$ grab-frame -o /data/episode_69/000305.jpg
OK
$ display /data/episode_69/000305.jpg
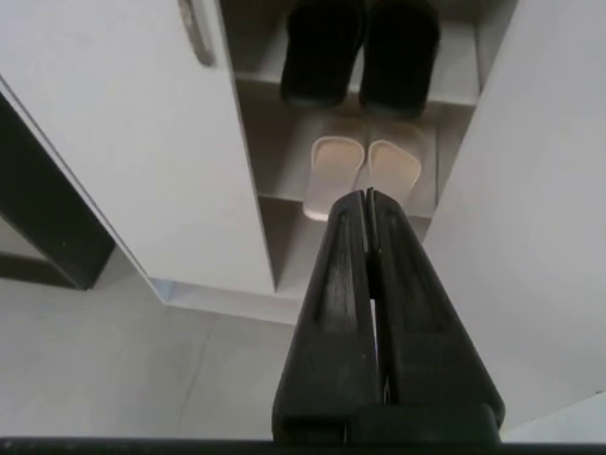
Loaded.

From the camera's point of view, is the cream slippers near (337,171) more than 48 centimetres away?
Yes.

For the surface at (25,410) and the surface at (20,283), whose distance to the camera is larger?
The surface at (20,283).

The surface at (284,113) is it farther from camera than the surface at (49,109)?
Yes.

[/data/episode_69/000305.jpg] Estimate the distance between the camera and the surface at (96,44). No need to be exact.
Roughly 41 centimetres.

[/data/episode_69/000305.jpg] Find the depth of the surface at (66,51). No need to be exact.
Roughly 42 centimetres.

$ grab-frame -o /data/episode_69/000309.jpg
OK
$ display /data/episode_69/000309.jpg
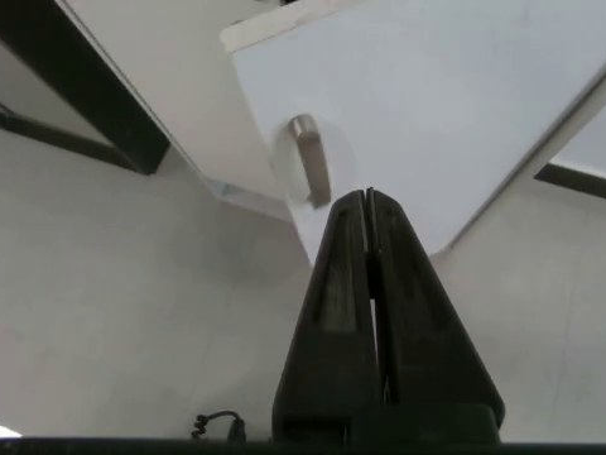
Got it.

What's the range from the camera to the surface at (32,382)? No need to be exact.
Roughly 106 centimetres.

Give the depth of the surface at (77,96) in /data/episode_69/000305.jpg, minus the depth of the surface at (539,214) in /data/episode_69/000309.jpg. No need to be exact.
-49 centimetres.

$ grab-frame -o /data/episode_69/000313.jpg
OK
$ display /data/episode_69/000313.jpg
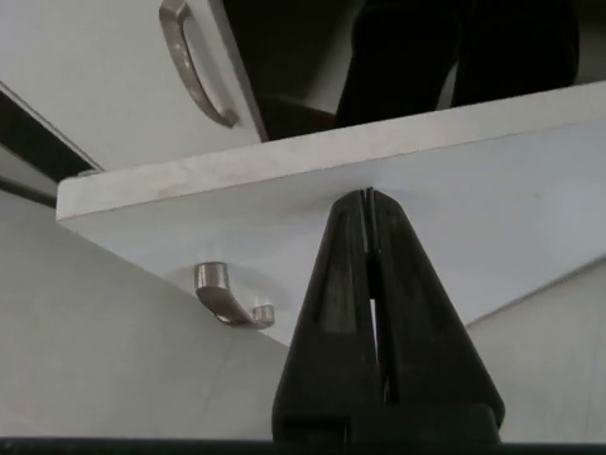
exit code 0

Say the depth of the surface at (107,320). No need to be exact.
Roughly 103 centimetres.

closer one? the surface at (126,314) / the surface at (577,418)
The surface at (577,418).

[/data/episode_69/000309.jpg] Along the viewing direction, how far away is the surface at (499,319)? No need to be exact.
Roughly 92 centimetres.

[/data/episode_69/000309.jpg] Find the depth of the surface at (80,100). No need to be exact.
Roughly 84 centimetres.

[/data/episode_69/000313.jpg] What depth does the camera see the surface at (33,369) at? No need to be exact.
Roughly 102 centimetres.

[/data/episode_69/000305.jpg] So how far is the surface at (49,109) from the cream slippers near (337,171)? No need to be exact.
Roughly 41 centimetres.

